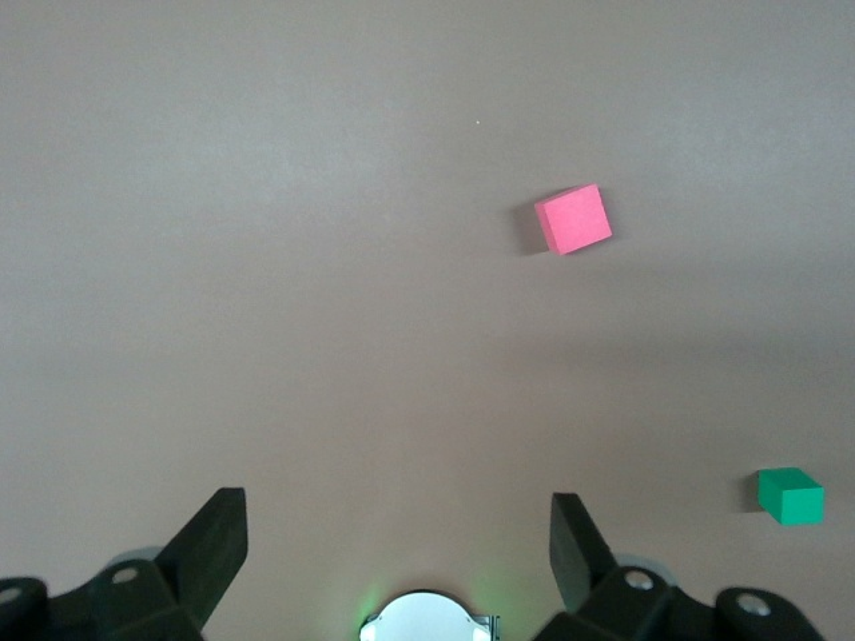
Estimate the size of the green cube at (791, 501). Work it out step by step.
True span: about 7.2 cm
Opposite edges: (791, 468), (791, 525)
Apparent span = 525 - 468 = 57 px
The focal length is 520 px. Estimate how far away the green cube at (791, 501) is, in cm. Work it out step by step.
Depth = focal length * true span / apparent span = 520 * 7.2 / 57 = 65.7 cm
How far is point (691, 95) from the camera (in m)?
0.577
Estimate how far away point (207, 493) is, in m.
0.719
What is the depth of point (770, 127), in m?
0.581
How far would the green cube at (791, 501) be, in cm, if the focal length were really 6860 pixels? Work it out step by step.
Depth = focal length * true span / apparent span = 6860 * 7.2 / 57 = 866.5 cm
